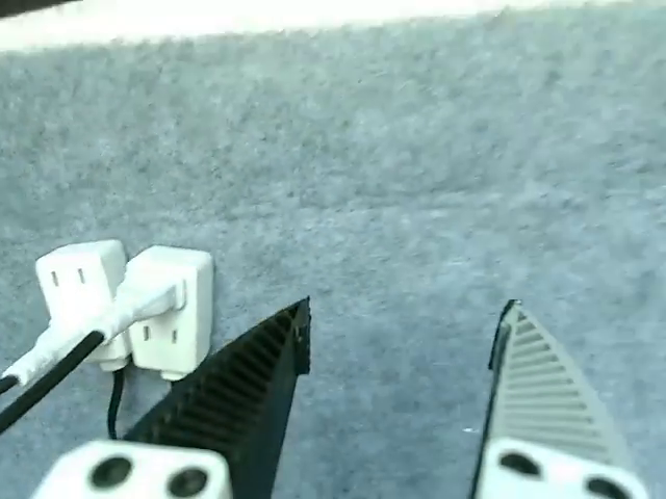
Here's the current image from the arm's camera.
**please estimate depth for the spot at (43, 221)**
About 0.202m

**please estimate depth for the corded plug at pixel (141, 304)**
About 0.163m

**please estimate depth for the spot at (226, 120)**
About 0.179m

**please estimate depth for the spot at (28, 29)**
About 0.177m

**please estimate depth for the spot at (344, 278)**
About 0.193m

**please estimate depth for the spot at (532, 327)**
About 0.113m

